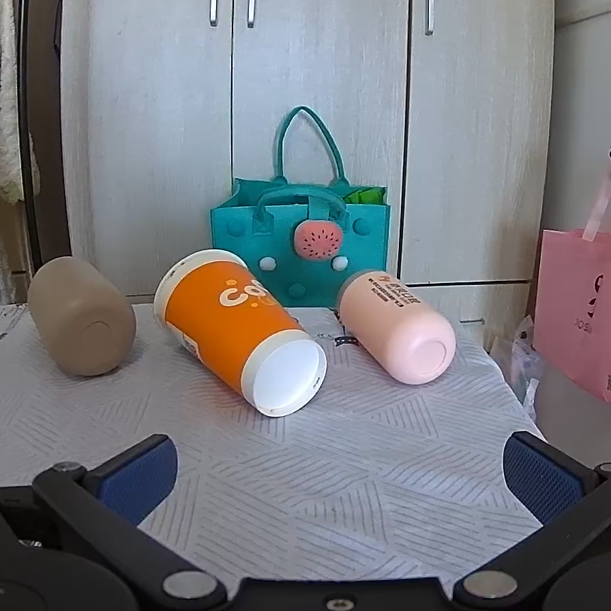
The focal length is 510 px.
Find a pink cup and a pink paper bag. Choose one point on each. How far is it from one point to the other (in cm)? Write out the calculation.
Pink cup: at (397, 326), depth ~ 37.1 cm
Pink paper bag: at (599, 316), depth ~ 79.8 cm
Gap across the image ~ 40.8 cm
Depth gap = 79.8 - 37.1 = 42.7 cm
Straight-line distance = sqrt(gap across the image**2 + depth gap**2) = sqrt(40.8**2 + 42.7**2) = 59.1 cm
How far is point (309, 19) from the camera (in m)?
0.86
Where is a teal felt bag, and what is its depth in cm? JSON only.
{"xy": [297, 244], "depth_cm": 81.1}
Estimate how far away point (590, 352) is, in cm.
81.7
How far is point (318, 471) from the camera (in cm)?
29.2
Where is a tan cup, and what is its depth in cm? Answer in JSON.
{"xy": [80, 316], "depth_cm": 34.3}
